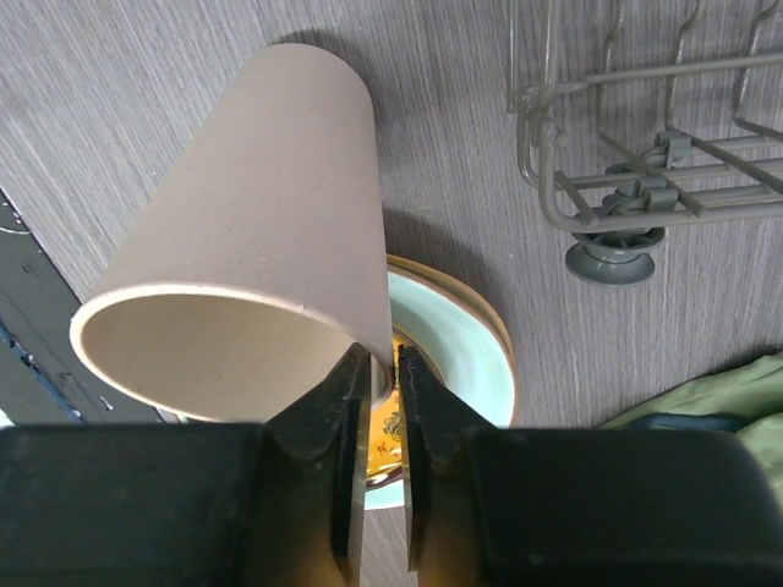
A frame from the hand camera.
Suppose two grippers wait at opposite side edges of the image. Which one, left or right, has the longer reach to the rack at (618, 231)?
Left
Panning which way, left or right, would be sensible if you want the beige cup centred in the shot?
Left
Does the left side of the frame lie nearer to the beige cup than the right side does?
Yes
